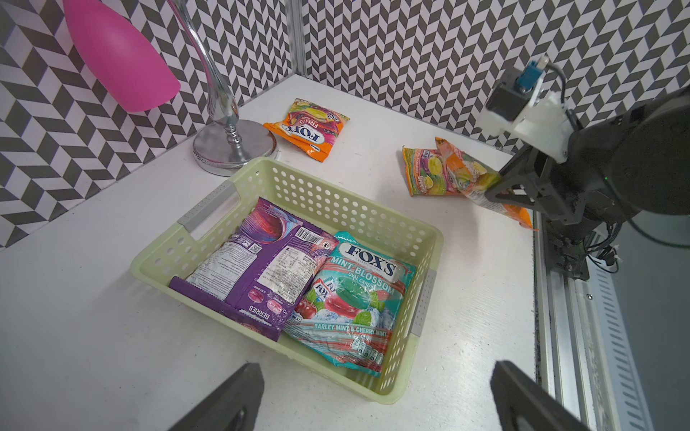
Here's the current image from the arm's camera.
Sliding the basket at column 317, row 201 over to the purple candy bag at column 252, row 280 would move it in the image in this vertical direction: down.
Toward the basket at column 317, row 201, the teal mint bag at column 341, row 320 must move in the image in this vertical direction: up.
